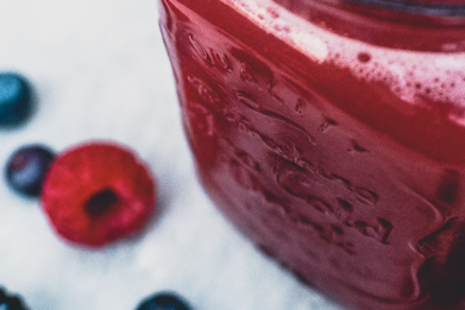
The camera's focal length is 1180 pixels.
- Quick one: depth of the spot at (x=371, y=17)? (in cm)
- 15.8 centimeters
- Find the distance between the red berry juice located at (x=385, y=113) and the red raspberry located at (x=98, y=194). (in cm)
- 7.9 centimeters
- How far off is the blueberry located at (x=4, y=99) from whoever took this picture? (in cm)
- 23.2 centimeters
